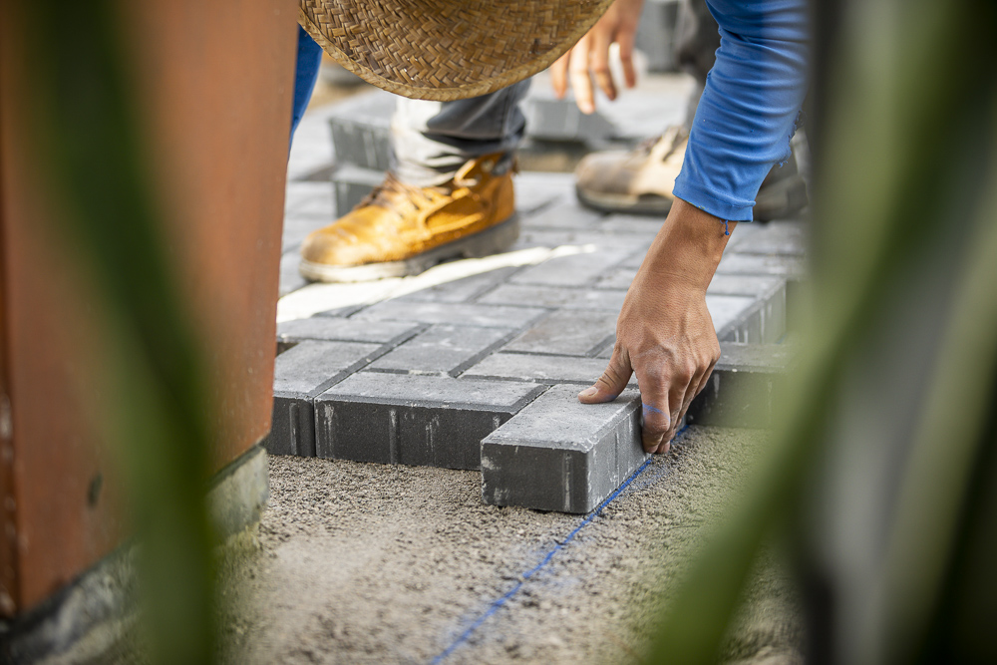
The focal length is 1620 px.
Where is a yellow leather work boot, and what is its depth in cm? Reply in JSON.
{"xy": [417, 227], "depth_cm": 179.1}
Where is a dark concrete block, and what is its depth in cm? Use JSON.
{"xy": [415, 418], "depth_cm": 135.9}
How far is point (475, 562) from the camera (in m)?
1.205
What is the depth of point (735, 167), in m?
1.280
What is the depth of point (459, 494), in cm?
131.5
